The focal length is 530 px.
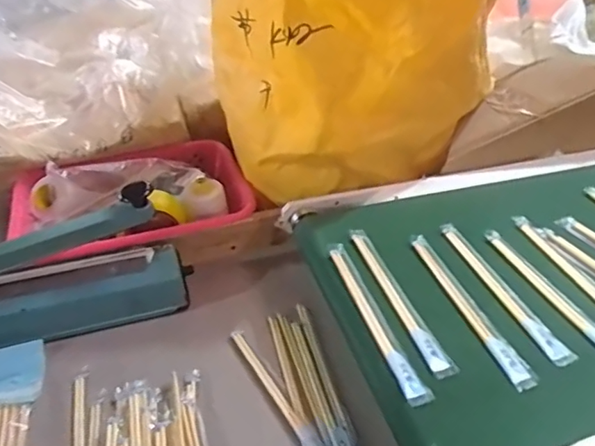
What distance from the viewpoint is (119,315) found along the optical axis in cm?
68.7

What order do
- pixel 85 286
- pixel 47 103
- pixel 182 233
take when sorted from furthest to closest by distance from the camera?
pixel 47 103 > pixel 182 233 > pixel 85 286

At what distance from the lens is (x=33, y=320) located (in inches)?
25.58

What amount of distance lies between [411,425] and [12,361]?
1.566 ft

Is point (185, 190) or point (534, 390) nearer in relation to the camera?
point (534, 390)

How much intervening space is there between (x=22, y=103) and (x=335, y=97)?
0.57m

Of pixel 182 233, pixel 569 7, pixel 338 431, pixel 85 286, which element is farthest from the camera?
pixel 569 7

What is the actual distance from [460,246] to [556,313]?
0.13 metres

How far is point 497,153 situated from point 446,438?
479 mm

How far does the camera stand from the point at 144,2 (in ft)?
3.90

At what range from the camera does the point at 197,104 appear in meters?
1.02

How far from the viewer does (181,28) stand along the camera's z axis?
95.4 centimetres

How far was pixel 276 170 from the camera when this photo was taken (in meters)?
0.78

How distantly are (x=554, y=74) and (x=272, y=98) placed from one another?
432 mm

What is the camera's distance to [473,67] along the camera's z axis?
2.300 ft

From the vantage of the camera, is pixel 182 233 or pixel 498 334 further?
pixel 182 233

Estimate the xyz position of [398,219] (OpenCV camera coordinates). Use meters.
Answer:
(0.134, -0.005, 0.706)

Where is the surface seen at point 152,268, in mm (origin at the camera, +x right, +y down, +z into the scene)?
(-190, 60, 683)

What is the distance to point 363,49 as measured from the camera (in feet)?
2.09

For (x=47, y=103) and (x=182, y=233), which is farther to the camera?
(x=47, y=103)

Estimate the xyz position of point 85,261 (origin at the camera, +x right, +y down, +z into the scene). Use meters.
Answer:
(-0.277, 0.051, 0.680)

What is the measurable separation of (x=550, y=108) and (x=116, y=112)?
67.9cm

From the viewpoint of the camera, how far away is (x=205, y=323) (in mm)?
691
